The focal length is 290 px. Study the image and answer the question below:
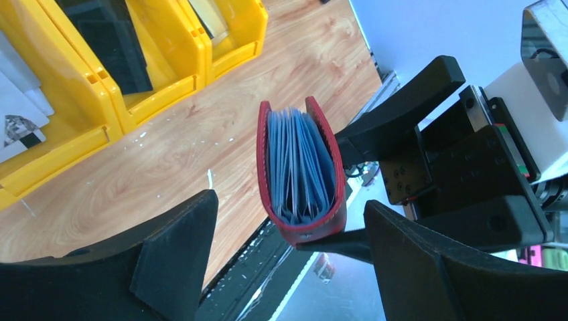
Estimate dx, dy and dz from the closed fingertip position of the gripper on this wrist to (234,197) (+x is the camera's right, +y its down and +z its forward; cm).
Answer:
(-8.2, 3.3, 28.5)

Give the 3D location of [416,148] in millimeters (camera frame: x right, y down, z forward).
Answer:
(86, -10, 196)

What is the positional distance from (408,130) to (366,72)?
0.571m

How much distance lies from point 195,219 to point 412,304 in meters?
0.089

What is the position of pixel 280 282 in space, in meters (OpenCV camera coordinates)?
(-0.014, 0.199, 0.483)

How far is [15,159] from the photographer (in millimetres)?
270

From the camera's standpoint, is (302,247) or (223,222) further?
(223,222)

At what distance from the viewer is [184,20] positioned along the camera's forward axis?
31.6 cm

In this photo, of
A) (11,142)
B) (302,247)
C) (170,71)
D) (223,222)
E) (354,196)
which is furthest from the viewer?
(354,196)

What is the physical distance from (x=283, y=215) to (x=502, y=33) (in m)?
0.766

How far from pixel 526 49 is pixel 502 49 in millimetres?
676

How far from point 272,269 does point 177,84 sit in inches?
12.43

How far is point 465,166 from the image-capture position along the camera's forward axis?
0.159 metres

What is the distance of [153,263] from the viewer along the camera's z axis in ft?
0.284

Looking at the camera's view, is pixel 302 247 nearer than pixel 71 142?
Yes

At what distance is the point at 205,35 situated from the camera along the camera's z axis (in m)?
0.331

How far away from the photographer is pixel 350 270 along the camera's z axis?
0.614 meters

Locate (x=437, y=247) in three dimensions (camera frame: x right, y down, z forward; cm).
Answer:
(4.2, 2.4, 8.2)

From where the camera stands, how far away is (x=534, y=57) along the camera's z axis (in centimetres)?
13.3

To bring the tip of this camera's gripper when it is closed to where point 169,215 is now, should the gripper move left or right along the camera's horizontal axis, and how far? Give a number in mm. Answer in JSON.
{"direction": "left", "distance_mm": 45}

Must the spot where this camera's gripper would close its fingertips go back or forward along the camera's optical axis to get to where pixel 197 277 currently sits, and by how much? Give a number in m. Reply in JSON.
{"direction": "back", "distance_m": 0.020}

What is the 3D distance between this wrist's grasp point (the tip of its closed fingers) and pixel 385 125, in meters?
0.082

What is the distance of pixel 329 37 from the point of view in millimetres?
624

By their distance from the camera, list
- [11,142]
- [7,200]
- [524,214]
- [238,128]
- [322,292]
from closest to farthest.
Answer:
[524,214], [7,200], [11,142], [238,128], [322,292]

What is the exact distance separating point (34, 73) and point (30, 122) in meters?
0.051

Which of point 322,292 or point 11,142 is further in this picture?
point 322,292

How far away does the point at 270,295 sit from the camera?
18.35 inches
